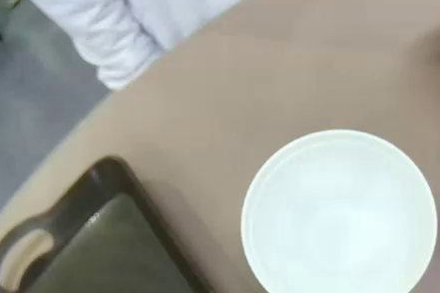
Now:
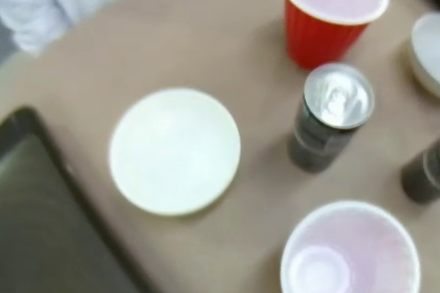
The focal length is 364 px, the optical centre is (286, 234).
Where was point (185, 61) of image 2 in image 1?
[326, 89]
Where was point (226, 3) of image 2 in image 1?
[363, 13]
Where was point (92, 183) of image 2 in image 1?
[211, 261]
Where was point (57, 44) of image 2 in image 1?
[148, 75]
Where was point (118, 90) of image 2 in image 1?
[238, 132]
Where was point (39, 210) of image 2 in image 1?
out of view
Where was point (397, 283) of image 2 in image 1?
out of view
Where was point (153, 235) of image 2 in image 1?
out of view
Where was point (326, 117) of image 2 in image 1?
out of view
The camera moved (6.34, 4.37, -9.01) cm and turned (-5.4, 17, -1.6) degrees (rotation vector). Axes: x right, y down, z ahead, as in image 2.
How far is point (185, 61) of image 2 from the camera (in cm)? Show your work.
In image 1: (326, 89)
Lens distortion: too large to triangulate
Estimated depth ≈ 35.0 cm
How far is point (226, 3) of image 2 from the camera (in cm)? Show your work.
In image 1: (363, 13)
Lens distortion: too large to triangulate
Estimated depth ≈ 36.6 cm
